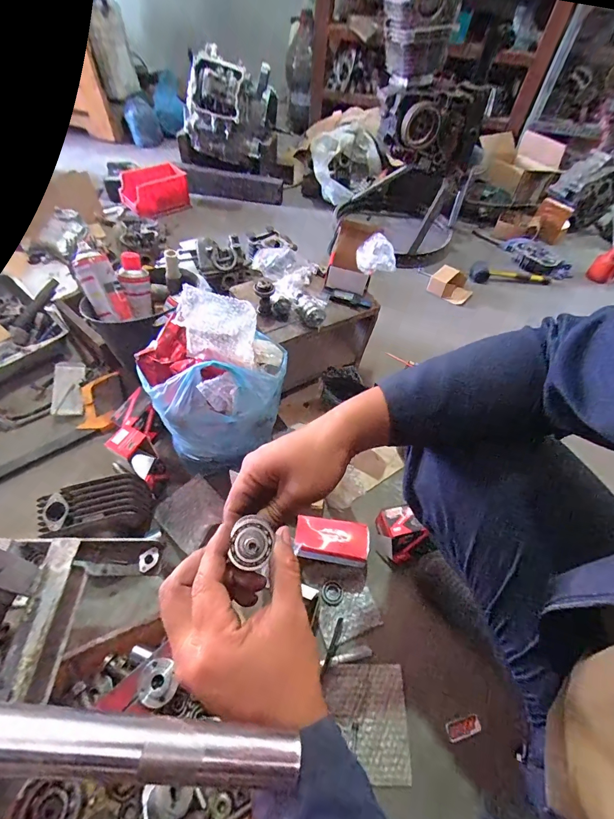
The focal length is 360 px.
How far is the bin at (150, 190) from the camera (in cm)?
133.7
